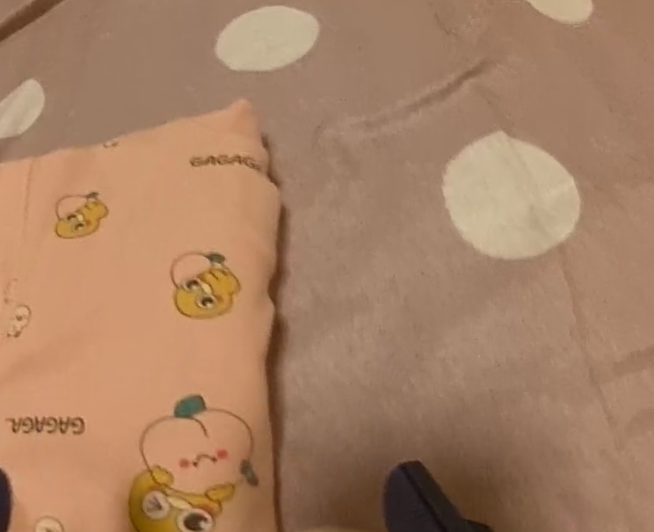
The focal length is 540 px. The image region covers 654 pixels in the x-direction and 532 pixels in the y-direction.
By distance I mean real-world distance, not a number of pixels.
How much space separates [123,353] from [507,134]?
0.198 metres

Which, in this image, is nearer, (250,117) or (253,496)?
(253,496)

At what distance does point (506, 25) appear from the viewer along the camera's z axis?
0.956ft

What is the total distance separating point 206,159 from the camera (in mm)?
223

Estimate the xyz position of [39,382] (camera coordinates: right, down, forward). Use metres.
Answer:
(-0.105, 0.043, 0.176)

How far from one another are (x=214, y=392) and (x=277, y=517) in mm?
50

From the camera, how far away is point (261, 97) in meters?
0.278

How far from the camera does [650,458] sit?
167 millimetres

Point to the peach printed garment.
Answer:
(108, 397)

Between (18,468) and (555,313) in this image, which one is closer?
(18,468)

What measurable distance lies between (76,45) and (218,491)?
34.1cm

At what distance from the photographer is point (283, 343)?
0.674ft

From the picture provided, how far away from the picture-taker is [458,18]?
0.297 metres

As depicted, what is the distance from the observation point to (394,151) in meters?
0.245

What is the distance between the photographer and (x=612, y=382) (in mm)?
184

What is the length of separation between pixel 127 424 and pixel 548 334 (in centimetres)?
15.9

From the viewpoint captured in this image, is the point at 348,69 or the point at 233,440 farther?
the point at 348,69

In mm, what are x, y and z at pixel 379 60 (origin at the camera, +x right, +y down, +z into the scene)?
(32, -111, 281)

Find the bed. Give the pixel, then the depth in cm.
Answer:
(512, 71), 27.1 cm
